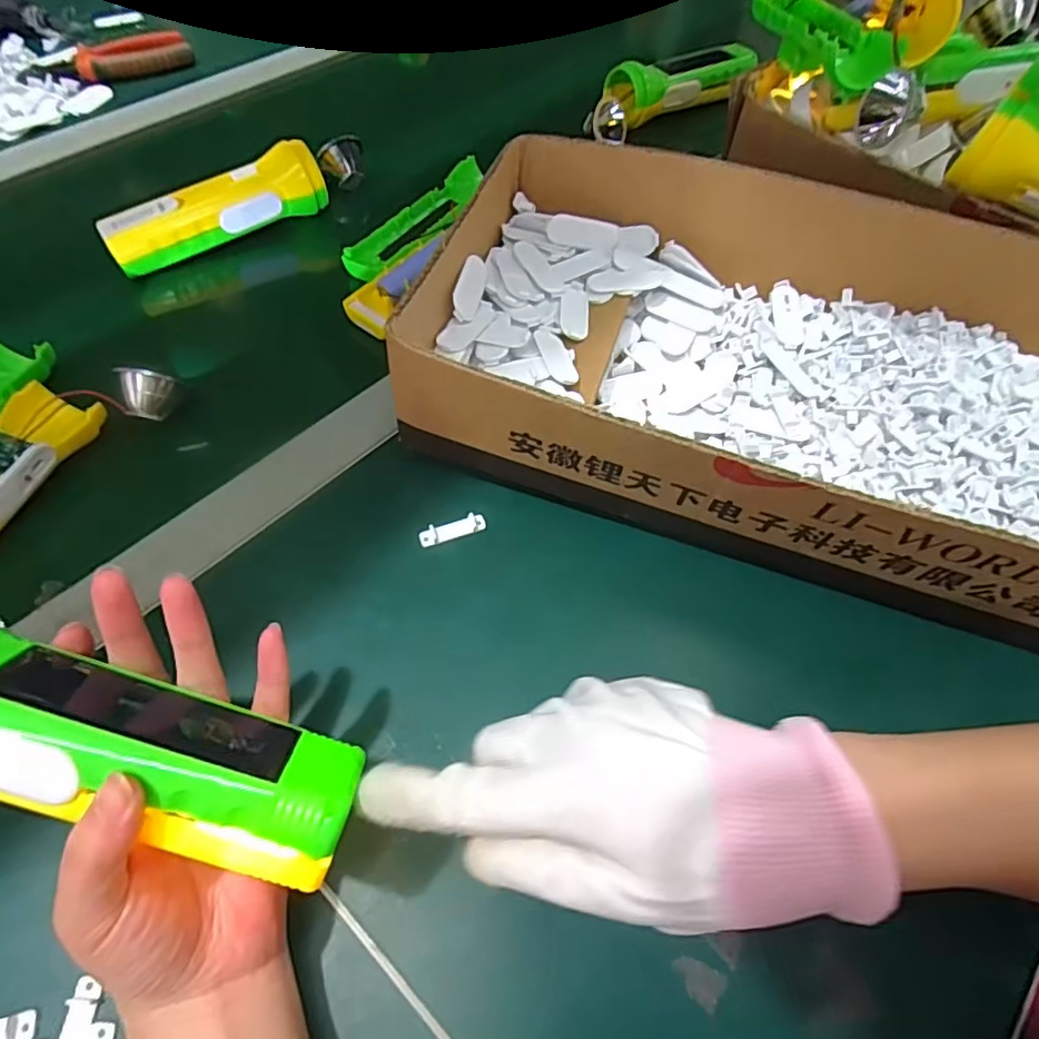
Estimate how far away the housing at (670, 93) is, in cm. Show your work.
Opposite edges: (585, 129), (757, 55)
Real size ≈ 18.1 cm
Apparent size = √((757 - 585)² + (129 - 55)²) = 187 px
Focal length ≈ 620 px
Distance = focal length × real size / apparent size = 620 × 18.1 / 187 = 60.0 cm
